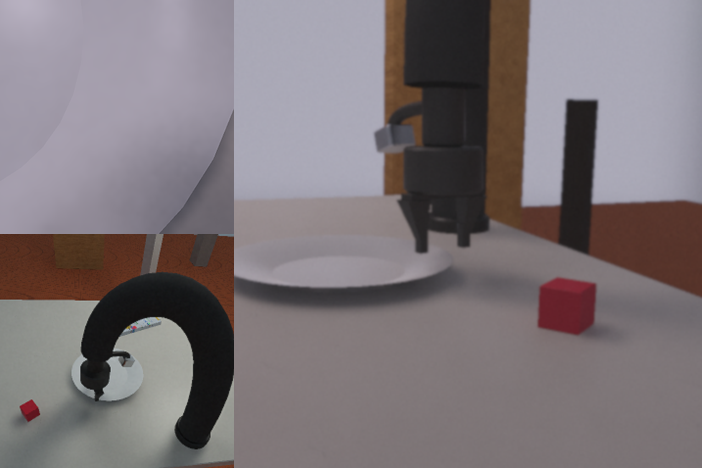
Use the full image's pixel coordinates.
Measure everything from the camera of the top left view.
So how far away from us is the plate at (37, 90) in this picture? 12.1cm
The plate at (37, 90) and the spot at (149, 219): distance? 5.9cm
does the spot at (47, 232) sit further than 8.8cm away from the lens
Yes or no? Yes
